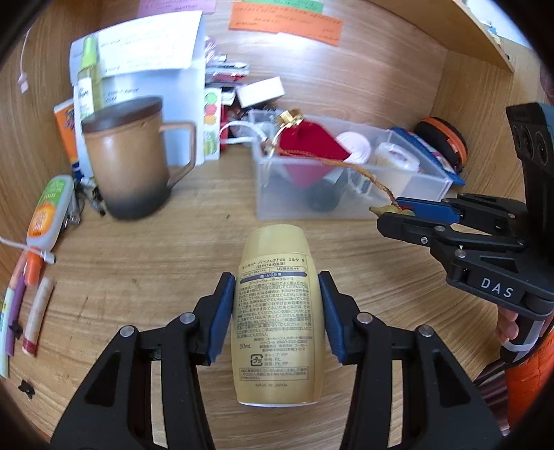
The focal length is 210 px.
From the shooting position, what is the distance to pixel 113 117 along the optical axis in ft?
0.39

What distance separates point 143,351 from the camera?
0.198 ft

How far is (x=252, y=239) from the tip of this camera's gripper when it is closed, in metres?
0.03

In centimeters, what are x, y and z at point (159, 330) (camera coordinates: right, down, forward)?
(-5.0, 4.5, 7.3)

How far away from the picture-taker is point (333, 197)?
0.689ft

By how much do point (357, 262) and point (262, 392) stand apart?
15.6cm

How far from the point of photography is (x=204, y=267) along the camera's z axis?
170 millimetres

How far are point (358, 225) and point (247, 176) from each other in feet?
0.51

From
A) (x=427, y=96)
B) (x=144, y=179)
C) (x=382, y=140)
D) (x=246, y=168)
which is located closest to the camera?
(x=144, y=179)

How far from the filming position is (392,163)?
23.9cm

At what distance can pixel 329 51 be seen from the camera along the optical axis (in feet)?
1.00

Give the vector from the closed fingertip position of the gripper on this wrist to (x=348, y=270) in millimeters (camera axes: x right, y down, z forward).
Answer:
(67, 8, 57)

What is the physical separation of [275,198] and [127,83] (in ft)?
0.84

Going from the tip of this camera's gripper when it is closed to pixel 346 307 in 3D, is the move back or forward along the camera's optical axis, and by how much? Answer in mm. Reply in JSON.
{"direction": "back", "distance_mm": 45}

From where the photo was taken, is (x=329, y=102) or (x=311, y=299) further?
(x=329, y=102)

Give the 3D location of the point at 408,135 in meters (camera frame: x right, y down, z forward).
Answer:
(0.306, -0.204, 0.394)

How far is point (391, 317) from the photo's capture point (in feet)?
0.50

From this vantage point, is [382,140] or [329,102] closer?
[382,140]

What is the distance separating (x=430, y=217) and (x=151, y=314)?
8.90 inches

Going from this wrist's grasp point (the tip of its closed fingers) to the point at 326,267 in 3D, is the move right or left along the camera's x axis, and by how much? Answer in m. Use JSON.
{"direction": "right", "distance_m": 0.046}

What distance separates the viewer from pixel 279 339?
0.08 m

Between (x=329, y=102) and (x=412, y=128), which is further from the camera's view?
(x=412, y=128)

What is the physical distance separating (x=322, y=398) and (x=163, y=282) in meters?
0.15

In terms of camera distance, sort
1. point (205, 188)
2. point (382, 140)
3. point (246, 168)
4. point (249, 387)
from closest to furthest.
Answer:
point (249, 387), point (205, 188), point (246, 168), point (382, 140)

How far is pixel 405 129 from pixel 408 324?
465 mm

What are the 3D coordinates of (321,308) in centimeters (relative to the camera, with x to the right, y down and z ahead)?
(2.2, 4.2, 9.8)

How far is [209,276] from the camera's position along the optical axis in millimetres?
165
